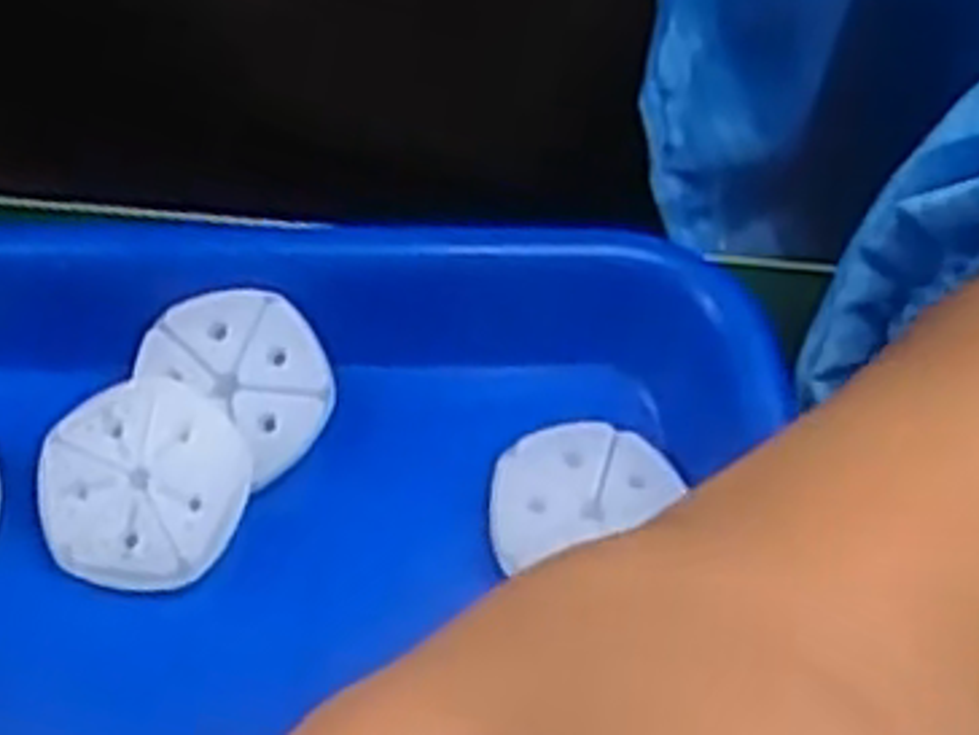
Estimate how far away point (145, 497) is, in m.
0.279
